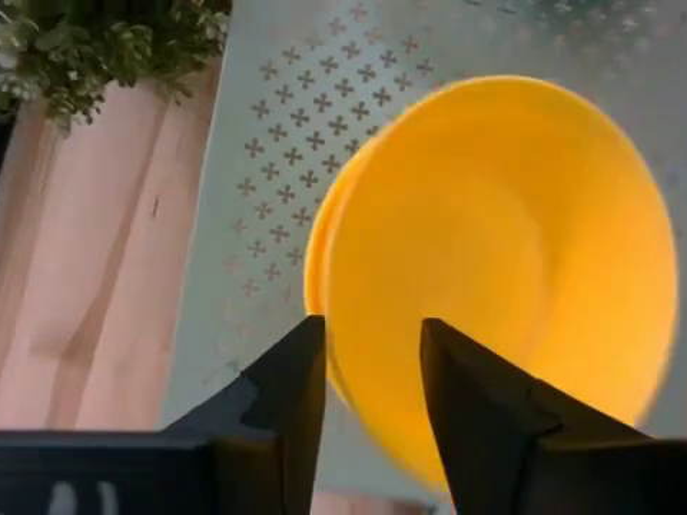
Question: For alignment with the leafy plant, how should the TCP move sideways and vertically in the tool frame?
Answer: 126 millimeters left, 72 millimeters up

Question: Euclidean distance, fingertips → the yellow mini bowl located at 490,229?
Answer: 72 millimeters

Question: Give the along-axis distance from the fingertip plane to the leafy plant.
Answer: 98 millimeters

